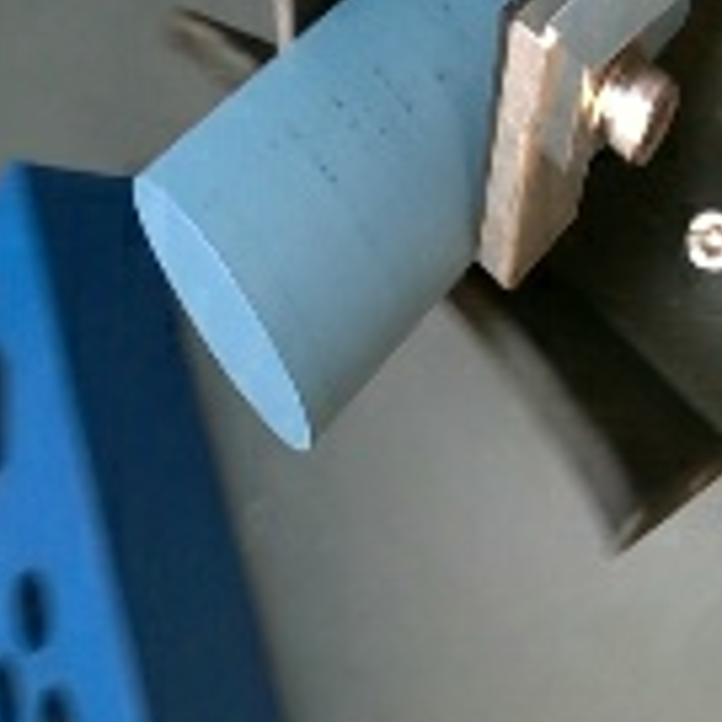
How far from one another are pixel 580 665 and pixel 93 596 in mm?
130

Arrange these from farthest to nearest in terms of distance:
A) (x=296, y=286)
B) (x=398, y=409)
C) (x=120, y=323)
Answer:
(x=120, y=323), (x=398, y=409), (x=296, y=286)

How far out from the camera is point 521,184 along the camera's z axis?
0.418ft

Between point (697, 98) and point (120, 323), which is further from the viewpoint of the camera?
point (120, 323)

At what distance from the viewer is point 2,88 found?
34.1cm

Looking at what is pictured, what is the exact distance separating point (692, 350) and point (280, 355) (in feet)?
0.33

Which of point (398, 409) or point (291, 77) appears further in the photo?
point (398, 409)

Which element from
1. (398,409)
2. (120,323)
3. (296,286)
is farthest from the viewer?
(120,323)

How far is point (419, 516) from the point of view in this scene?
0.23 metres

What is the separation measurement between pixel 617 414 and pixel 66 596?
0.541ft

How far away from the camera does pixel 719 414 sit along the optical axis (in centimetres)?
18.0

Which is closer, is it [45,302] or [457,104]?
[457,104]

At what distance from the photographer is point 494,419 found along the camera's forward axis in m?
0.22

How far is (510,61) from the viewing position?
0.381 ft

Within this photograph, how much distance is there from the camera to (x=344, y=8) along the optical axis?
15.3 cm

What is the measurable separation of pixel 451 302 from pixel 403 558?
9.1cm

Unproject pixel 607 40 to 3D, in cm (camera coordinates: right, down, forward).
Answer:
(3.3, -3.2, 11.0)

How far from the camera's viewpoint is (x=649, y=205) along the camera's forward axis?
0.19 metres

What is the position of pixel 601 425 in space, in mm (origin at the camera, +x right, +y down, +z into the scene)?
(40, 8, 140)

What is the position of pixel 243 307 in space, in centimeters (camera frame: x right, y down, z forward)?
(-1.8, -0.6, 13.1)

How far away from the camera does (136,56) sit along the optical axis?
29.4 cm

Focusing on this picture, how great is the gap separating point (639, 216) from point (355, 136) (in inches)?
3.20
